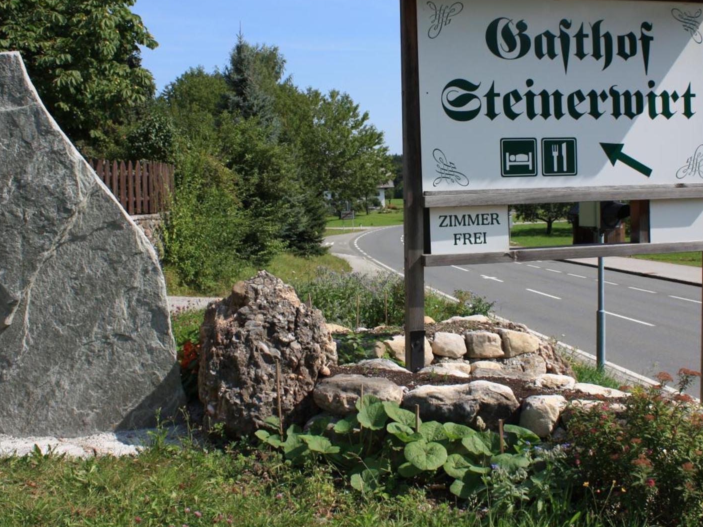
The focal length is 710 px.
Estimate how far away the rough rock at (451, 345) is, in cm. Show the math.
Edge pixels: (431, 345), (466, 345)
Physical span ~ 32.1 cm
Span in pixels = 466 - 431 = 35 px
Depth = focal length * physical span / span in pixels = 710 * 32.1 / 35 = 651.2 cm
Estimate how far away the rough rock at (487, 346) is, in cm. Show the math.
Edge pixels: (465, 344), (501, 344)
Physical span ~ 33.9 cm
Span in pixels = 501 - 465 = 36 px
Depth = focal length * physical span / span in pixels = 710 * 33.9 / 36 = 668.6 cm
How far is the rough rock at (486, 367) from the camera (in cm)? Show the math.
Edge pixels: (470, 368), (502, 367)
Physical span ~ 26.4 cm
Span in pixels = sqrt((502 - 470)**2 + (368 - 367)**2) = 32 px
Depth = focal length * physical span / span in pixels = 710 * 26.4 / 32 = 585.8 cm
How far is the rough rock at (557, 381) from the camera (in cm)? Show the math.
Edge pixels: (534, 380), (575, 384)
Physical span ~ 30.2 cm
Span in pixels = sqrt((575 - 534)**2 + (384 - 380)**2) = 41 px
Depth = focal length * physical span / span in pixels = 710 * 30.2 / 41 = 523.0 cm
